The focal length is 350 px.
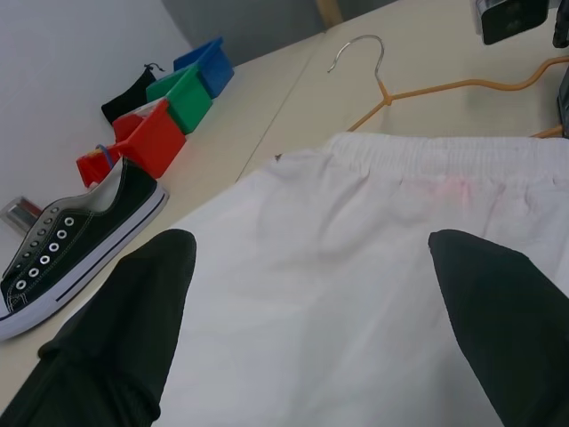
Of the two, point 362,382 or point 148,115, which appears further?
point 148,115

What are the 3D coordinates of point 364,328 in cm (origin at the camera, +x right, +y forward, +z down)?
(4.5, 19.9, 6.4)

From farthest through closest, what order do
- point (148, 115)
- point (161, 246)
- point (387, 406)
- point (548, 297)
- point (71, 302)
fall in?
point (148, 115), point (71, 302), point (387, 406), point (161, 246), point (548, 297)

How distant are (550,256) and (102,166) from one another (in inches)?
22.81

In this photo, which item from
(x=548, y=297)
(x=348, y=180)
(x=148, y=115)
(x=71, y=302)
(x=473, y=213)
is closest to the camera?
(x=548, y=297)

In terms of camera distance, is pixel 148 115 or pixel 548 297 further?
pixel 148 115

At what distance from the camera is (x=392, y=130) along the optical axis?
0.338 m

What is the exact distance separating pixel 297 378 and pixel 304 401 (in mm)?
13

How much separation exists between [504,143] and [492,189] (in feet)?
0.116

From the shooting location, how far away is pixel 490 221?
0.210 metres

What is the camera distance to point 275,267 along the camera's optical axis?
262 mm

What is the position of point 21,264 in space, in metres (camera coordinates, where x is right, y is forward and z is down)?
(-0.319, 0.423, 0.060)

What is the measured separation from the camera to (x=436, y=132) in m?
0.303

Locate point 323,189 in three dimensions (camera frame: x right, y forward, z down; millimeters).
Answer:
(31, 290, -22)

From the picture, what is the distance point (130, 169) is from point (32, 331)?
220 millimetres

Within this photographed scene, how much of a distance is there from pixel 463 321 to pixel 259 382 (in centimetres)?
15.6

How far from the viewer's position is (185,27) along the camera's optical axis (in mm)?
870

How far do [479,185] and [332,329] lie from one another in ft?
0.441

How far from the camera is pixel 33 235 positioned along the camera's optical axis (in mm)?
426

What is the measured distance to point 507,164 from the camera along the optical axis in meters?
0.228

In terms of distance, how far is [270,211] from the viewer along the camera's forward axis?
0.305 meters

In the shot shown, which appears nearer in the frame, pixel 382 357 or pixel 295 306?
pixel 382 357

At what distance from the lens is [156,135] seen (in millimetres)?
553
